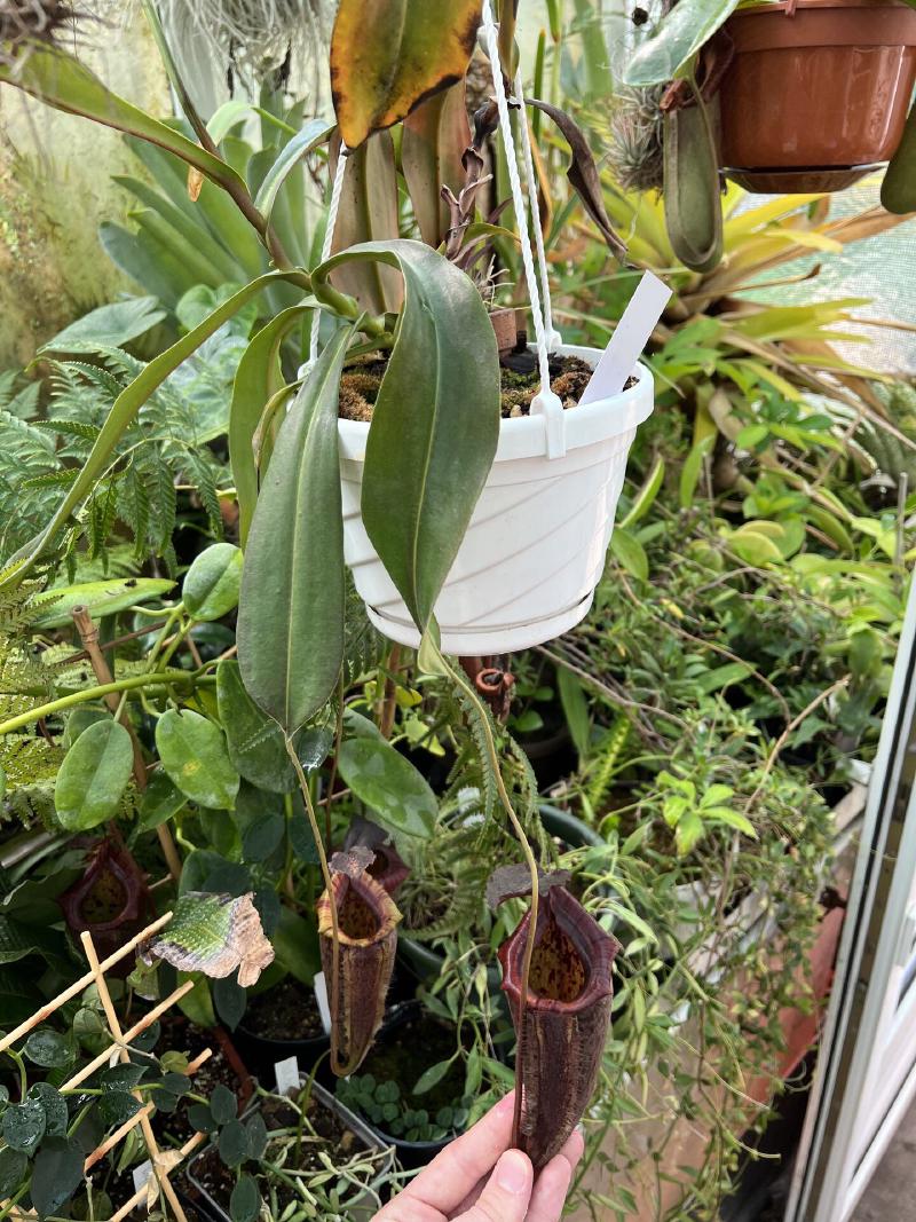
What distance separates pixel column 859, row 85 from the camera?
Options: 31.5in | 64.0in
31.5in
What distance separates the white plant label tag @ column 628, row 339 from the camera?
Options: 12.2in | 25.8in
25.8in
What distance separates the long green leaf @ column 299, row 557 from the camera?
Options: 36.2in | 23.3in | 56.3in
23.3in
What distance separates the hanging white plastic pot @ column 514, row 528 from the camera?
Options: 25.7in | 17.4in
25.7in
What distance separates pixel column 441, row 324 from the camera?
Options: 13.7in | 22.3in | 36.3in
22.3in
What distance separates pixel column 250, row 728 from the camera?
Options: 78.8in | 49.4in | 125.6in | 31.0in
31.0in
